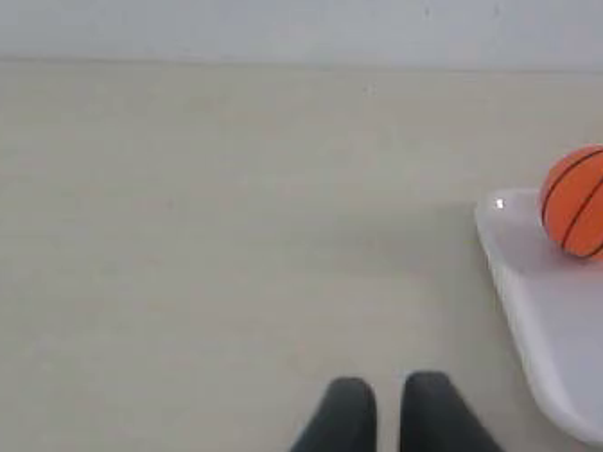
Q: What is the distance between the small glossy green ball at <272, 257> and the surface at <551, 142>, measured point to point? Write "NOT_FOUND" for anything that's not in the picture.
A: NOT_FOUND
Q: Relative to the surface at <94, 418>, how far back does the surface at <201, 52> sit?
A: Depth difference is 0.299m.
Q: Quick check: how far is the orange ball at <600, 203> from the surface at <557, 278>? Write "NOT_FOUND" for anything that's not in the picture.
A: Estimated: 0.046m.
Q: Quick one: the surface at <261, 8> nearer the lens than the surface at <124, 347>?
A: no
